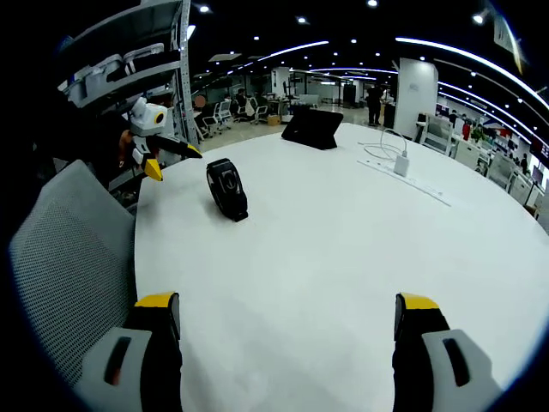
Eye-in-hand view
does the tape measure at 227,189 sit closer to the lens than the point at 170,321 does No.
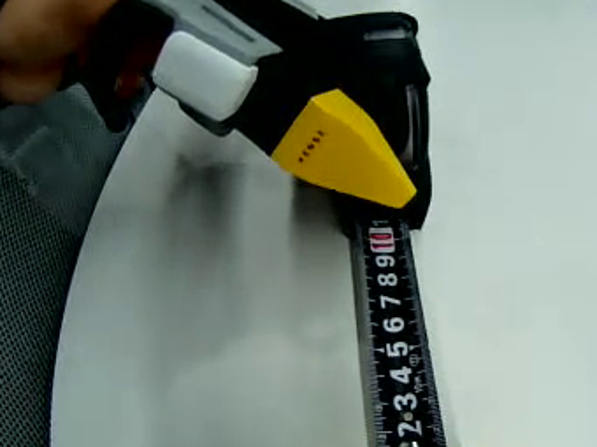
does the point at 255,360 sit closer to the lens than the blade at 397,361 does No.
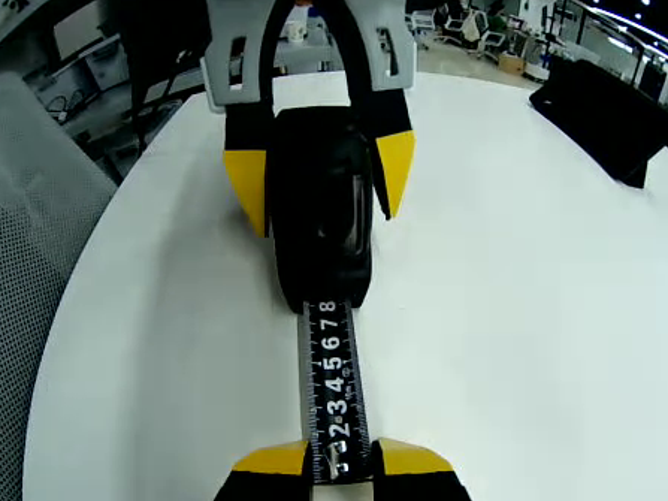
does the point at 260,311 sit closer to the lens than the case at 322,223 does No.
